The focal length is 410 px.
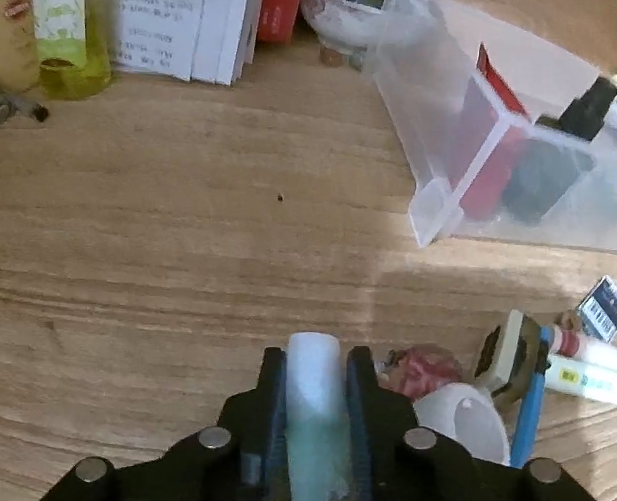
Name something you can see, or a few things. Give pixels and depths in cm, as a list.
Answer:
- teal roll (317, 446): 10.1 cm
- white tape roll (466, 420): 11.5 cm

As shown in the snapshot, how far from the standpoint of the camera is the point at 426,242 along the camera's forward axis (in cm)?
18.8

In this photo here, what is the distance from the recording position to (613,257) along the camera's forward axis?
22.8 centimetres

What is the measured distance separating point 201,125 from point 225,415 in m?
0.165

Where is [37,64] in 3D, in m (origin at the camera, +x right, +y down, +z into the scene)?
(-0.161, -0.111, 0.185)

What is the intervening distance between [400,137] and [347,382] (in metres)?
0.152

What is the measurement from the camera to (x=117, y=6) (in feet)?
0.635

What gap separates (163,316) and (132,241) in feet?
0.123

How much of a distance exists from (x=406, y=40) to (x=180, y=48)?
0.133m

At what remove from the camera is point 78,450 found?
0.104m

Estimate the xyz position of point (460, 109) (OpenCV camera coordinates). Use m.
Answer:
(0.064, -0.060, 0.157)

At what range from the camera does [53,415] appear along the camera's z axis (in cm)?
10.9

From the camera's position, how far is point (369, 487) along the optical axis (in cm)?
7.0

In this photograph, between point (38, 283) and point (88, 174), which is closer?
point (38, 283)

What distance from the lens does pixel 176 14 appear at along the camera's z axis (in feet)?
0.645

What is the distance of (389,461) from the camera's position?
75mm

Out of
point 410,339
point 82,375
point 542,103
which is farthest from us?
point 542,103

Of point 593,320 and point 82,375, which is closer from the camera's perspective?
point 82,375
